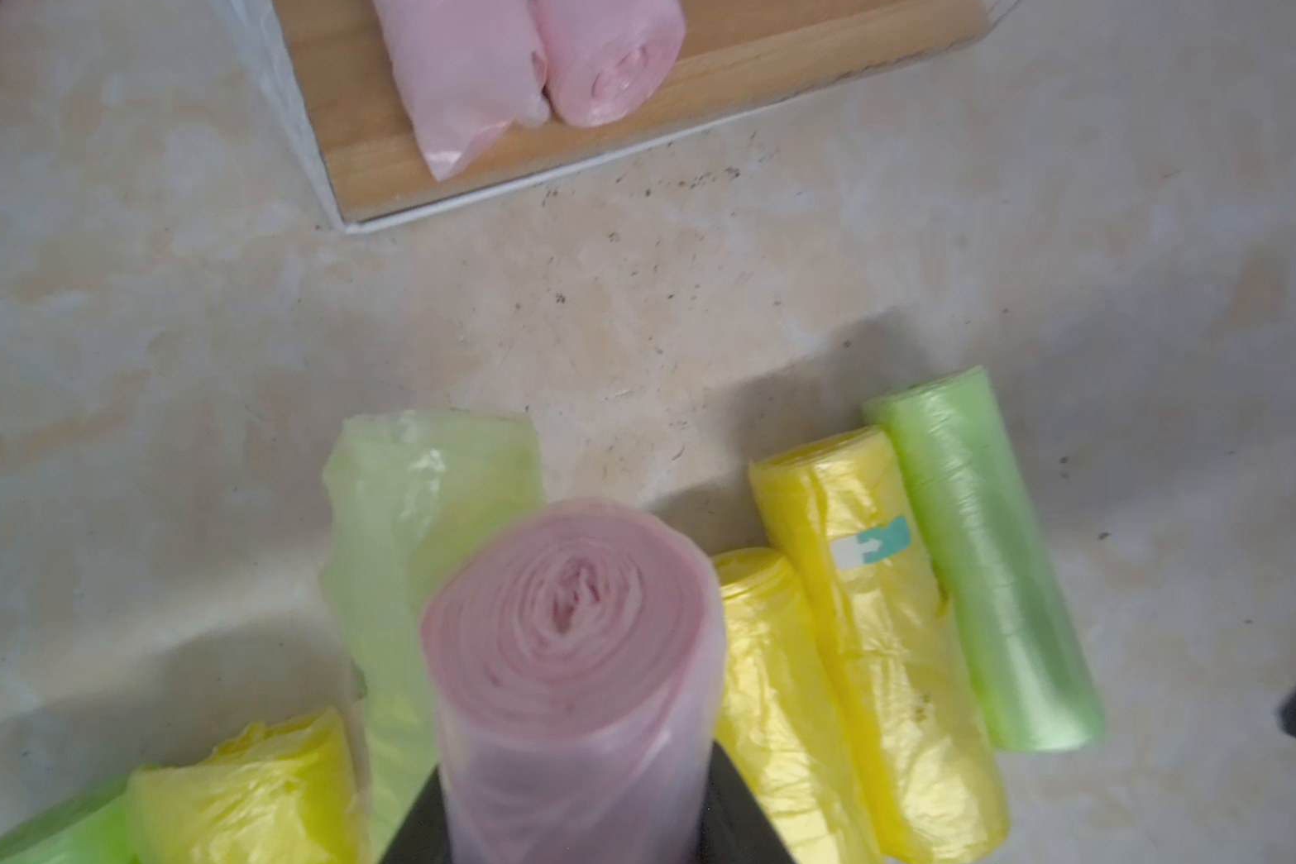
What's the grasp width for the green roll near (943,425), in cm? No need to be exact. 4 centimetres.
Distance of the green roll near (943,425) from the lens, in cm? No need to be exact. 19 centimetres.
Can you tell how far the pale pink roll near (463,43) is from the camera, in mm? 167 millimetres.
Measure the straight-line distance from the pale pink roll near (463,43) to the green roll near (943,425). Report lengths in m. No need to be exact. 0.19 metres.
